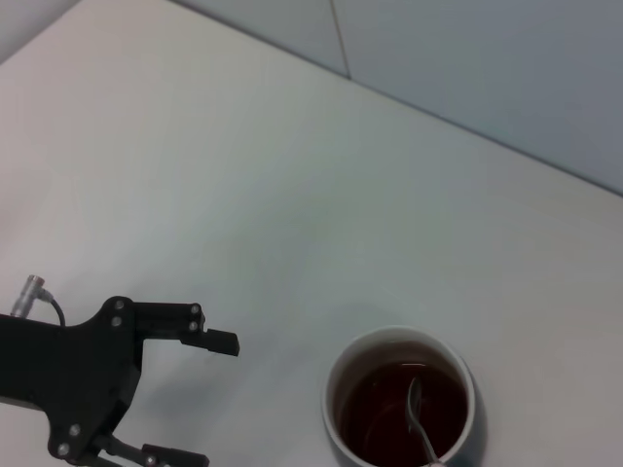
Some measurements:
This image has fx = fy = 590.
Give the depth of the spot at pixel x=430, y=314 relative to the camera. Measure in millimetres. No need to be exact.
417
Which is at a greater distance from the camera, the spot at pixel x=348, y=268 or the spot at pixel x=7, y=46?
spot at pixel x=7, y=46
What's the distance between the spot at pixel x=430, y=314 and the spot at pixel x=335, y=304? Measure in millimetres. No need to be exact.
70
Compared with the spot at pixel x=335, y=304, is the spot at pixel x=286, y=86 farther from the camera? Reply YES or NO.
YES
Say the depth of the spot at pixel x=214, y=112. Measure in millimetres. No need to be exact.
574
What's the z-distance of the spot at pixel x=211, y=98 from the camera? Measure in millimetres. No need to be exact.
587
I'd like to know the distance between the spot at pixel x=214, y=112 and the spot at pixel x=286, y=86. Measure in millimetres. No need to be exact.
75
